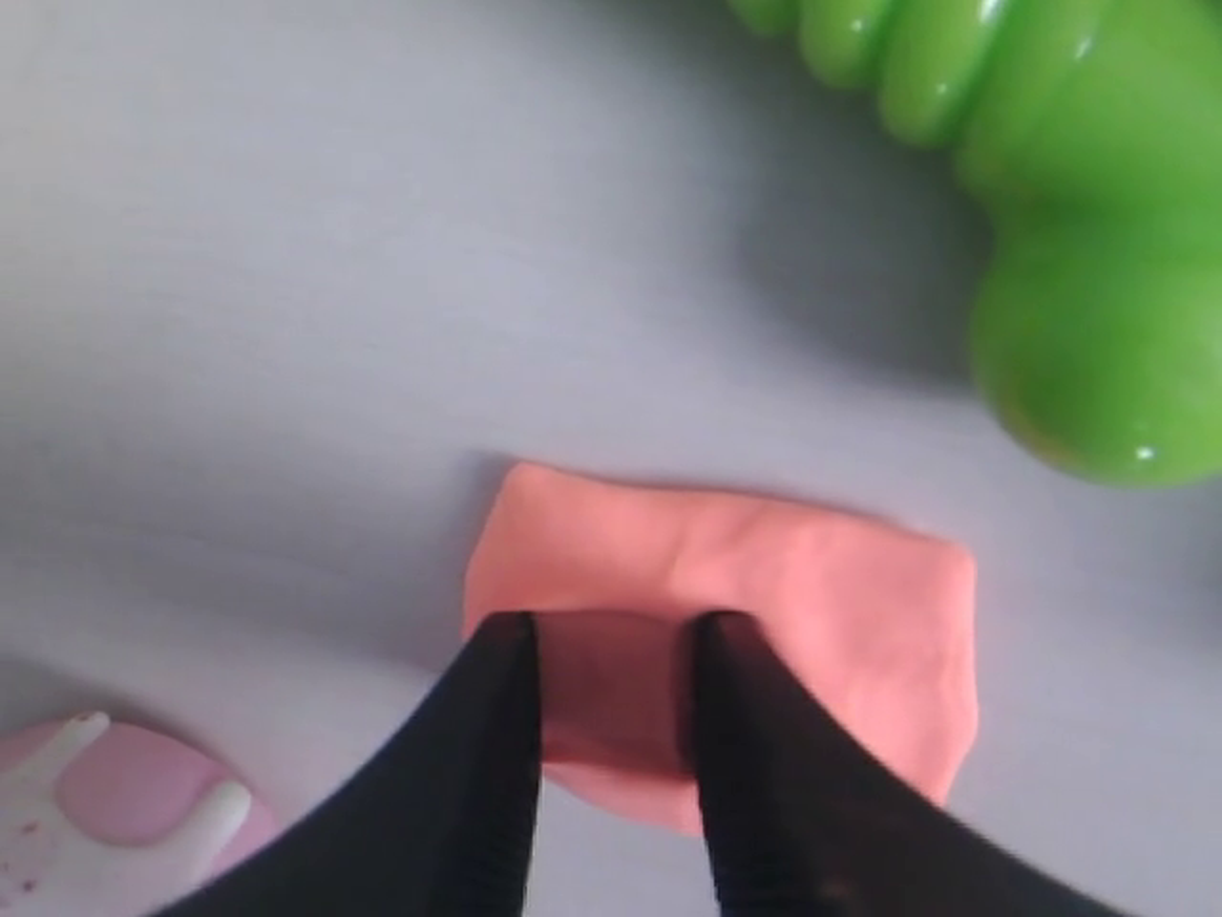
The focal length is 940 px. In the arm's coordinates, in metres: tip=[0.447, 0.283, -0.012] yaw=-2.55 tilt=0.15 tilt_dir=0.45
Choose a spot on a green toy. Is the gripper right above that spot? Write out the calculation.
Green toy: pixel (1075, 109)
Where the gripper would land: (619, 685)
Error right in the image ≈ 0.039 m
Error up in the image ≈ 0.070 m
Image right, in the arm's axes = (cos(yaw), sin(yaw)) = (cos(-2.55), sin(-2.55)) = (-0.830, -0.558)
Image up, in the arm's axes = (-sin(yaw), cos(yaw)) = (0.558, -0.830)
Move = error right · image right + error up · image up = 0.039 · (-0.830, -0.558) + 0.070 · (0.558, -0.830) = (0.007, -0.080) m
New position = tip + move = (0.447, 0.283) + (0.007, -0.080) = (0.454, 0.203) m
Length of the move = √(0.007² + (-0.080)²) = 0.080 m
Lined up (within 0.02 m)? 0.080 ≥ 0.02, so no
